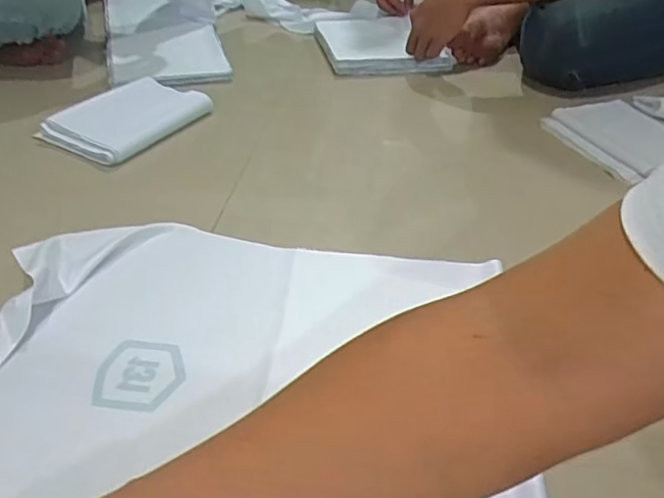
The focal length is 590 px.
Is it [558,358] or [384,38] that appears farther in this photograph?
[384,38]

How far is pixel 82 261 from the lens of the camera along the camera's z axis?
2.028 feet

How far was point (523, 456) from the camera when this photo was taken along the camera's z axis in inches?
10.32

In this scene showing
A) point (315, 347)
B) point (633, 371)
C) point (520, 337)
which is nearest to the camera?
point (633, 371)

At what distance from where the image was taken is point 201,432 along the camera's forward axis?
1.582 feet

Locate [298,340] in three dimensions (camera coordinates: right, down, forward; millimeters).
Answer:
(-32, 87, 561)

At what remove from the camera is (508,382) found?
0.25 meters

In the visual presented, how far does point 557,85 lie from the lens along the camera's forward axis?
3.289 feet

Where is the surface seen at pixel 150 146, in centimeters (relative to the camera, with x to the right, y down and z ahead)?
(-24.7, -13.9, 79.6)

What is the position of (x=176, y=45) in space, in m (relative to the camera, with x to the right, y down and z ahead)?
(-0.270, -0.354, 1.020)

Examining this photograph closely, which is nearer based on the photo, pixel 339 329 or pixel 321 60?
pixel 339 329

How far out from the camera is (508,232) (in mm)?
876

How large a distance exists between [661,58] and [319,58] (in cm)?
61.2

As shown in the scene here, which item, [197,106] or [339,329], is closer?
[339,329]

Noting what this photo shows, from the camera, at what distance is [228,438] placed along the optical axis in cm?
29.1

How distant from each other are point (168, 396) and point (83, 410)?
2.73 inches

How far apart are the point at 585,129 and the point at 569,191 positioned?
12.5 centimetres

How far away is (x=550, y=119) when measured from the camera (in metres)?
0.93

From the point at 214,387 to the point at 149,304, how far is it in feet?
0.39

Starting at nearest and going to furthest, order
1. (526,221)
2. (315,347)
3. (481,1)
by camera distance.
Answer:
1. (315,347)
2. (526,221)
3. (481,1)

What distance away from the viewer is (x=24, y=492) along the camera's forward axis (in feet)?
1.43

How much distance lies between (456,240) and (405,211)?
89 mm

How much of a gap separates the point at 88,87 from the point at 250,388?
0.62 m
